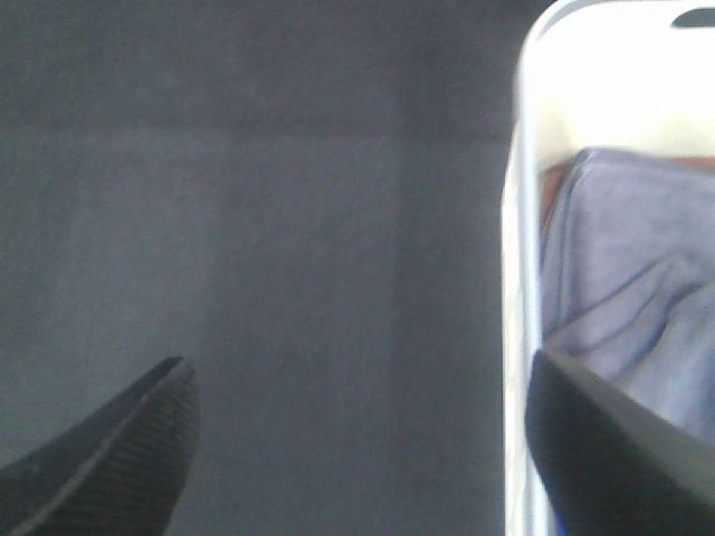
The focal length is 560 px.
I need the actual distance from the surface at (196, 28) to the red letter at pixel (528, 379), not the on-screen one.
Not in the image.

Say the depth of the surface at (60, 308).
49.4 cm.

